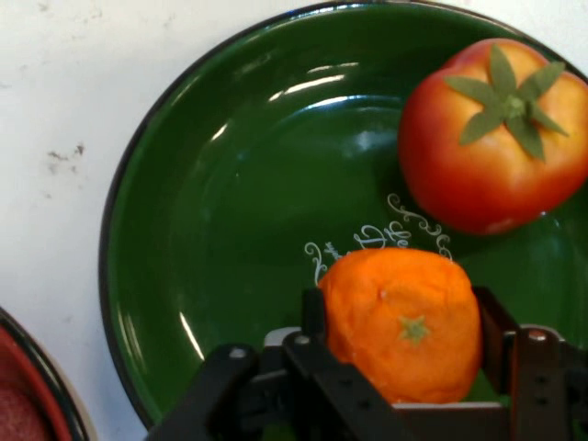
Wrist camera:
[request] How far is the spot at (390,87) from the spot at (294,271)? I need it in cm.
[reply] I get 10.2 cm.
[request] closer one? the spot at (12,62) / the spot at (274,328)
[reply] The spot at (274,328) is closer.
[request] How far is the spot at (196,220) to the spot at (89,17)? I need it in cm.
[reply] They're about 13.0 cm apart.
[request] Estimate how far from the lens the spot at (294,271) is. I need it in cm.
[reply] The camera is 24.3 cm from the spot at (294,271).
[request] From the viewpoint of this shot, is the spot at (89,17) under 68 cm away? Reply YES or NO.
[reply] YES
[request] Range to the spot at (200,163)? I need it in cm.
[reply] The spot at (200,163) sits about 25.4 cm away.
